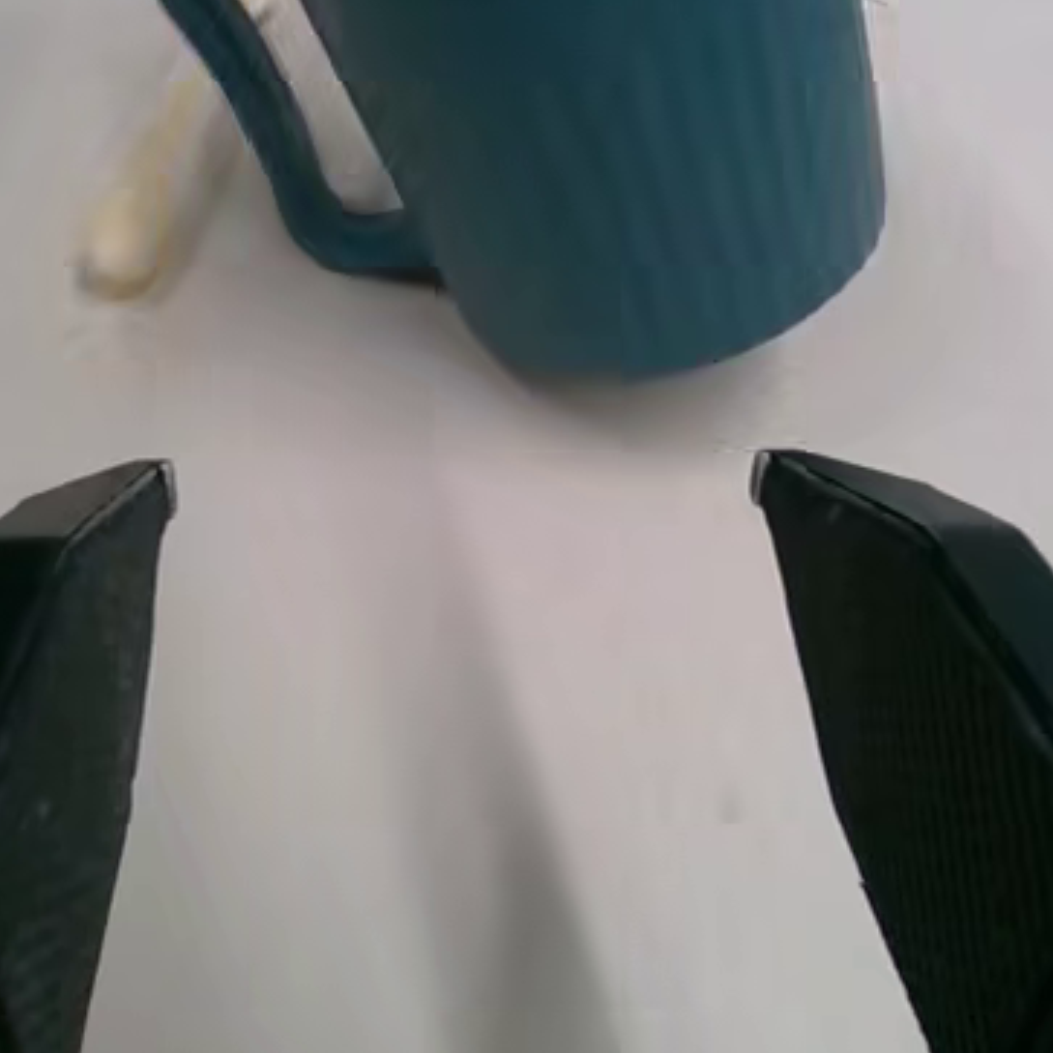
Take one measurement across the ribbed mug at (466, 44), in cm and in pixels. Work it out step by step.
Physical span: about 10.6 cm
Edges: (190, 44), (865, 44)
Span in pixels = 865 - 190 = 675 px
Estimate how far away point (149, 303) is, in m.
0.21
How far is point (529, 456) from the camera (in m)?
0.18
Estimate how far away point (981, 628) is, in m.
0.07
